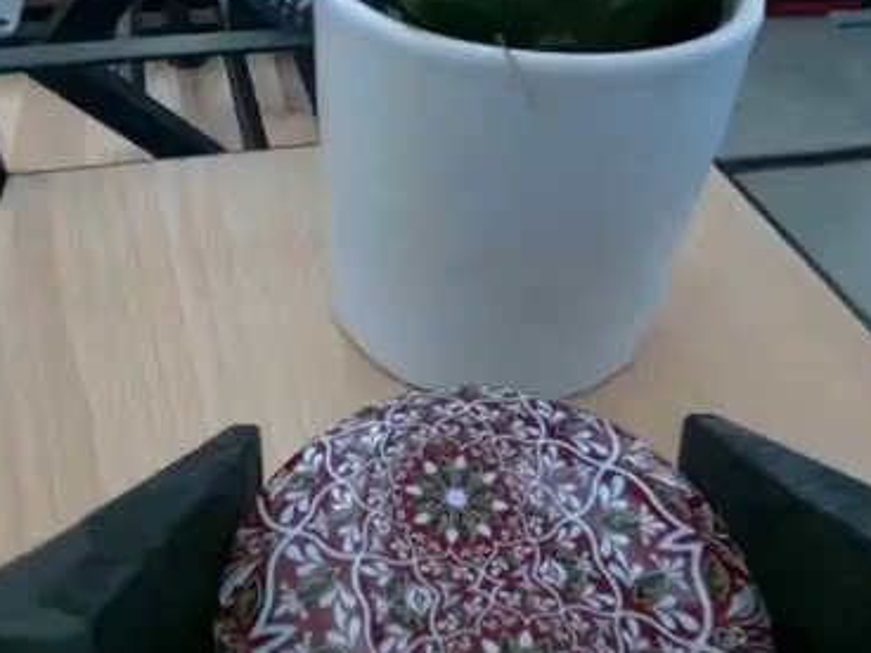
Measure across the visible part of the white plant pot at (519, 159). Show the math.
Real size: about 6.8 cm
Edges: (322, 140), (700, 192)
Size in the image = sqrt((700 - 322)^2 + (192 - 140)^2) = 382 px
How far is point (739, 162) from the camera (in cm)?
205.5
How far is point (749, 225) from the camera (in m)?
0.19
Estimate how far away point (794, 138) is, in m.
2.14
